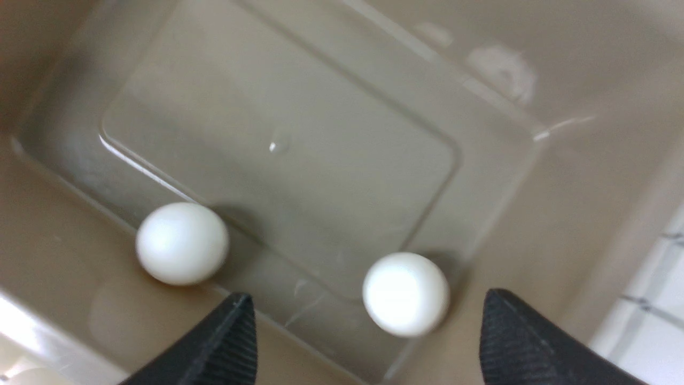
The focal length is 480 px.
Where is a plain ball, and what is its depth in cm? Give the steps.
Position in the image: (181, 239)
Endpoints: (179, 202), (185, 284)
Apparent span = sqrt((185 - 179)**2 + (284 - 202)**2) = 82 px
Physical span ~ 3.9 cm
Distance from the camera = focal length * physical span / apparent span = 480 * 3.9 / 82 = 22.8 cm
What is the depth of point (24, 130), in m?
0.260
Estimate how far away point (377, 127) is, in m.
0.275
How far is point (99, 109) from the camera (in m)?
0.271
